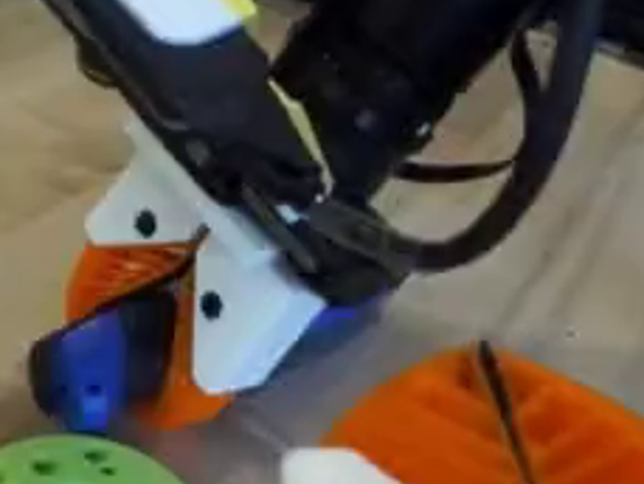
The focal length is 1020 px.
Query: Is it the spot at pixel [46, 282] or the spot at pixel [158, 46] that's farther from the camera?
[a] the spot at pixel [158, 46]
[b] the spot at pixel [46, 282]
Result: [b]
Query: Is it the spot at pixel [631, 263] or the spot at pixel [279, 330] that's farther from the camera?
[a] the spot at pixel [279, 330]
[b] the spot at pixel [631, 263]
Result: [b]
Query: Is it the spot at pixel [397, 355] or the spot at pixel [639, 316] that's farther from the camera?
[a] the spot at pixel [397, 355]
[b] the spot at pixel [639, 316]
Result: [b]
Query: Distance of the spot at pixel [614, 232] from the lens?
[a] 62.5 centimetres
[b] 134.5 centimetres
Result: [a]
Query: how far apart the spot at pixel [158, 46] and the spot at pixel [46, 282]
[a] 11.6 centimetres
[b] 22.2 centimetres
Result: [b]
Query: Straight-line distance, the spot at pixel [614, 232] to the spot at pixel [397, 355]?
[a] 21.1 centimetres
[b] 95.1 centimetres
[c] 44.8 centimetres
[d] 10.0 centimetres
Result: [a]
